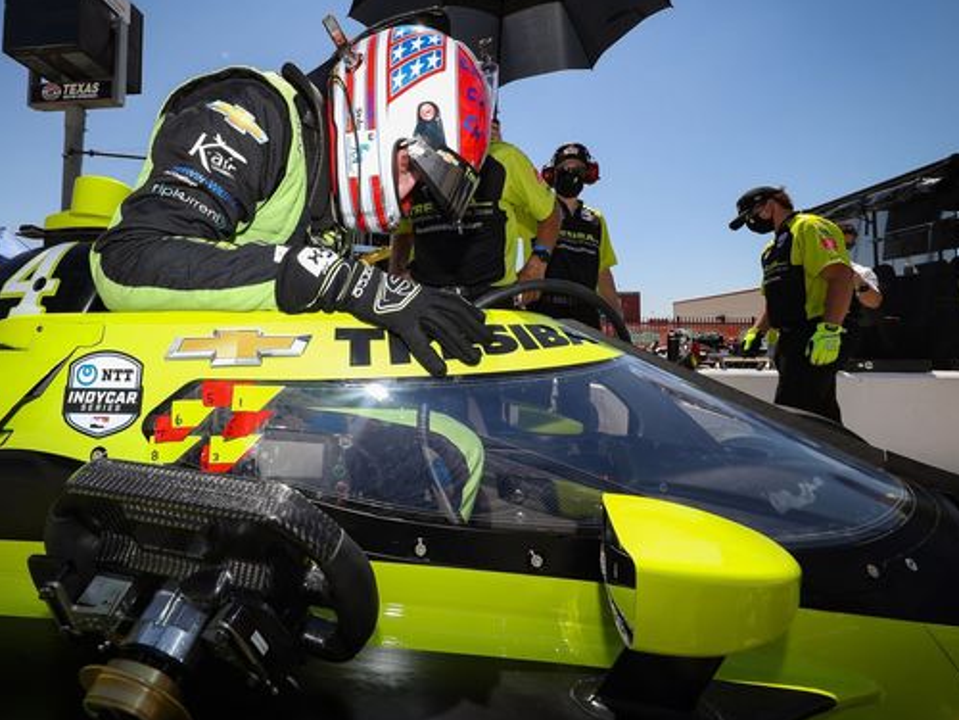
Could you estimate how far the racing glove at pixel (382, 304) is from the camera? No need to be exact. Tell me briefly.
Roughly 88 centimeters from the viewpoint.
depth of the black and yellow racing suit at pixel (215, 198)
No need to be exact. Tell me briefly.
Somewhere near 103 centimeters.
